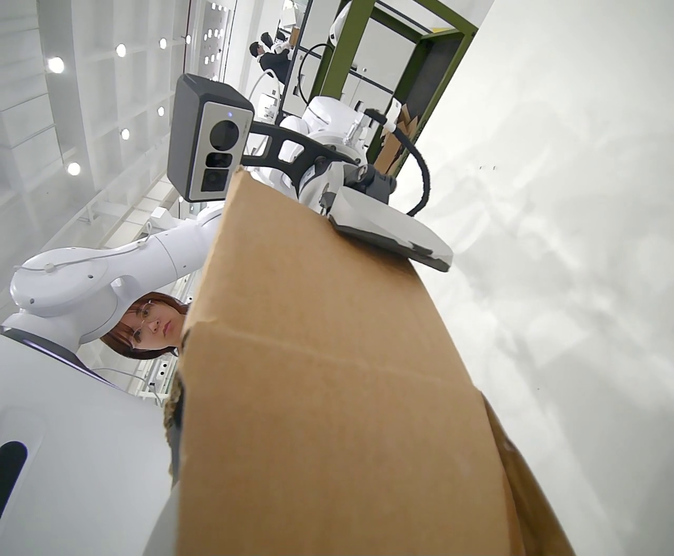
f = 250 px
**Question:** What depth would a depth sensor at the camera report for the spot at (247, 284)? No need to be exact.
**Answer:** Approximately 6 cm.

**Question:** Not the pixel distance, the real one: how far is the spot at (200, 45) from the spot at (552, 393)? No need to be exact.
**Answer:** Approximately 730 cm.

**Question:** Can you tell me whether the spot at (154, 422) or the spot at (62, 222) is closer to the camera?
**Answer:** The spot at (154, 422).

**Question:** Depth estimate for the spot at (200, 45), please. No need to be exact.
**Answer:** Approximately 494 cm.

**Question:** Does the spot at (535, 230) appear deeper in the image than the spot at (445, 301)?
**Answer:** No.

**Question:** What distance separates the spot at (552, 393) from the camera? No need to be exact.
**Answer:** Approximately 21 cm.

